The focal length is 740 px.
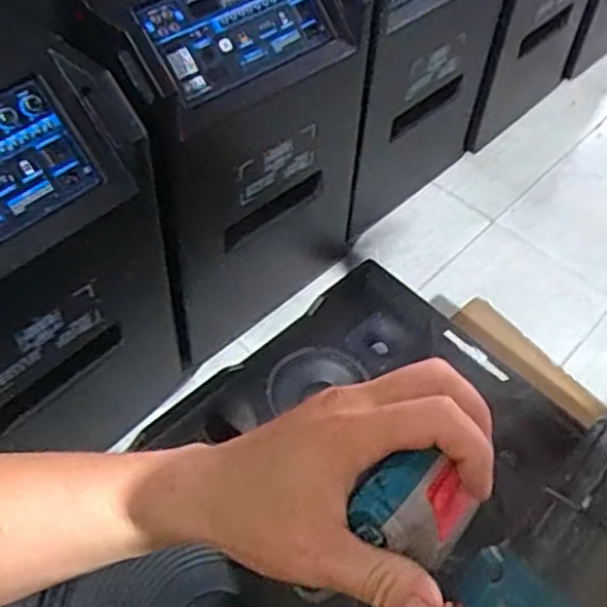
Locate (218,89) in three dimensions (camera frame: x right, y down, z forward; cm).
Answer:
(-15.5, -38.8, 133.3)

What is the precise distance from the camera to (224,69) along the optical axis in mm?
1335

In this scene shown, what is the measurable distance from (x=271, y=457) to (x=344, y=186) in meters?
1.440

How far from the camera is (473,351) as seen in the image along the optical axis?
1.193m

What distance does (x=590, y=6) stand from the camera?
2167 mm

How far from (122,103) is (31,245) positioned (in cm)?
26.2

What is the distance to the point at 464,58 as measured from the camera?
1843 mm

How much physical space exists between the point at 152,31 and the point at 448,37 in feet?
2.693

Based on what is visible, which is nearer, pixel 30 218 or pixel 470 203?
pixel 30 218

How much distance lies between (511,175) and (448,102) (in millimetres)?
433

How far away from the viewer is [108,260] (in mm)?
1239

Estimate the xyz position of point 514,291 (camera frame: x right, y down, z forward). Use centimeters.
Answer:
(56.3, -3.4, 196.2)

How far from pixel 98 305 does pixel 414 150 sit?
1032mm

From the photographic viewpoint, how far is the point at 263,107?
139.0 centimetres

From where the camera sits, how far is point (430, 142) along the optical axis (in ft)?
6.551

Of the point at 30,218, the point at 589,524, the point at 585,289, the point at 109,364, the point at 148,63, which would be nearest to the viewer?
the point at 589,524

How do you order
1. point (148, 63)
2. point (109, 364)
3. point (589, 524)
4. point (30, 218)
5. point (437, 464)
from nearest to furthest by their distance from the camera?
point (589, 524), point (437, 464), point (30, 218), point (148, 63), point (109, 364)

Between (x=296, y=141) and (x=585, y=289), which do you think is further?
(x=585, y=289)

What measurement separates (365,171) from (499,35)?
0.505 m

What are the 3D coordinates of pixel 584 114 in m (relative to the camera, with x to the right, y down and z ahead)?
(0.967, -0.649, 2.466)

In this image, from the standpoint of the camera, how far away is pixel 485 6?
1.784 m

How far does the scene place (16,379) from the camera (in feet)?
4.151

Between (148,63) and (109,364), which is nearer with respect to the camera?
(148,63)
